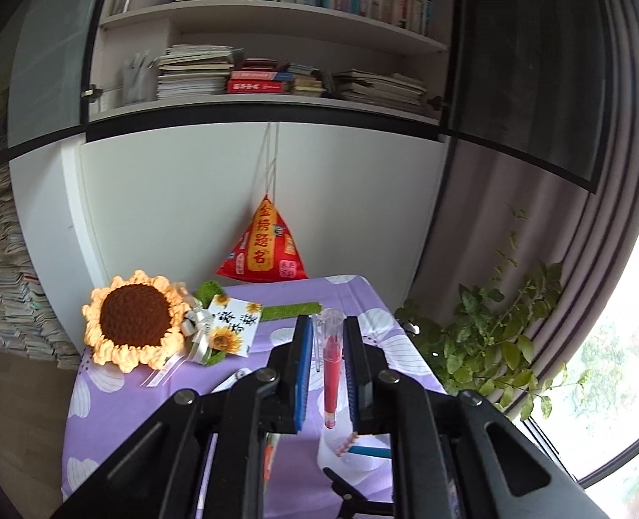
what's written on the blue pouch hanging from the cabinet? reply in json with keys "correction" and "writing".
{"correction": "the hanging pouch is red, not blue", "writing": "chinese characters on a yellow-orange panel"}
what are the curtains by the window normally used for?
they're for blocking light and giving privacy.
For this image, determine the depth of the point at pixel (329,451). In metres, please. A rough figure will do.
0.20 meters.
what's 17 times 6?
it's 102
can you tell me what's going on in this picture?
a black gripper is holding a clear tube with something pinkish-red in it above a table with a purple cloth, with a cabinet, shelves of books and a leafy plant around it.
